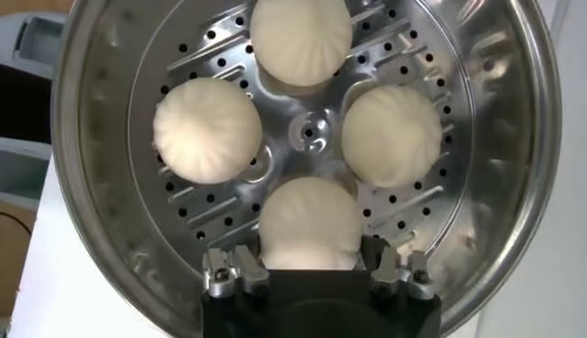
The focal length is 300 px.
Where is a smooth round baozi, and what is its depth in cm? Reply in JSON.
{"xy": [308, 223], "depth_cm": 22.6}
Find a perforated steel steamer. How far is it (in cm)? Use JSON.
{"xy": [495, 138], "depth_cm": 21.7}
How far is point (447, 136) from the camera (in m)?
0.250
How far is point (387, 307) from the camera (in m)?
0.139
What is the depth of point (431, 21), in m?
0.239
